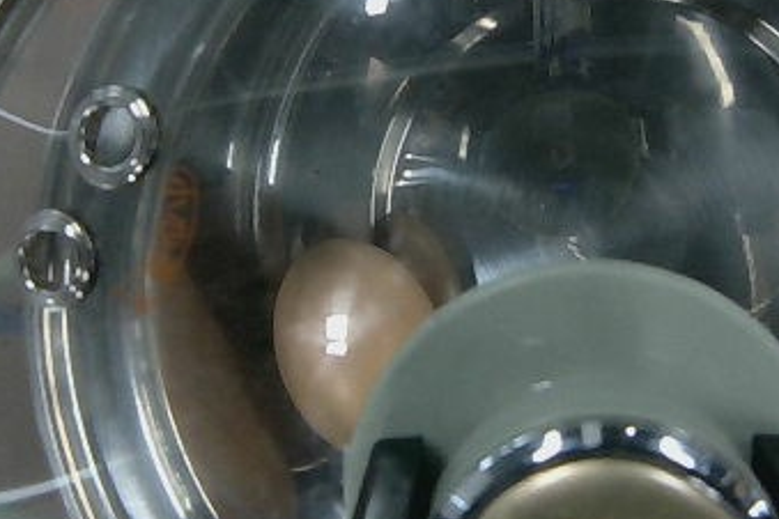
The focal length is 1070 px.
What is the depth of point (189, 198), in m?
0.237
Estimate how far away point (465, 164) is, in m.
0.294
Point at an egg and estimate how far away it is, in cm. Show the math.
Location: (348, 308)
Endpoints: (292, 396), (384, 251)
Size in the image = √((384 − 292)² + (396 − 251)²) = 172 px
Real size ≈ 4.4 cm
Distance = focal length × real size ÷ size in the image = 1070 × 4.4 ÷ 172 = 27.4 cm
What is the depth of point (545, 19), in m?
0.283
